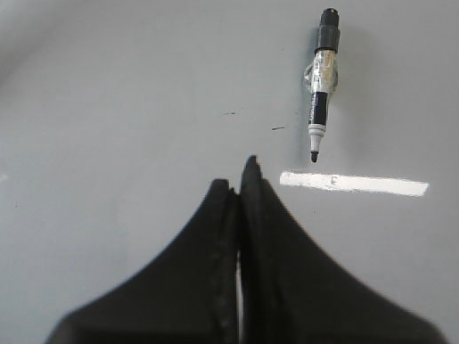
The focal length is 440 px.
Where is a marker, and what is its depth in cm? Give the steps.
Position in the image: (322, 80)
Edges: (316, 161), (324, 10)
Size in the image = sqrt((324 - 316)**2 + (161 - 10)**2) = 151 px
True size ~ 13.8 cm
Depth = focal length * true size / size in the image = 440 * 13.8 / 151 = 40.2 cm
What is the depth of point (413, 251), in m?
0.357
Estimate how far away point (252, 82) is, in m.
0.394
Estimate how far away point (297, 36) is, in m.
0.405
